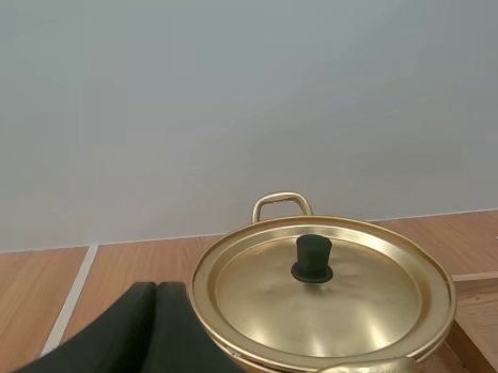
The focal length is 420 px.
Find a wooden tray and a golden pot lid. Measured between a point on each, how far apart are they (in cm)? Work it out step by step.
Wooden tray: pixel (493, 336), depth: about 30.2 cm
Golden pot lid: pixel (308, 293), depth: about 26.2 cm
Gap across the image: about 15.2 cm
Depth gap = 30.2 - 26.2 = 4.0 cm
Straight-line distance = sqrt(gap across the image^2 + depth gap^2) = sqrt(15.2^2 + 4.0^2) = 15.7 cm
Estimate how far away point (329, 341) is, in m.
0.229
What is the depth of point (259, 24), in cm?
39.6
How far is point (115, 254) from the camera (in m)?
0.480
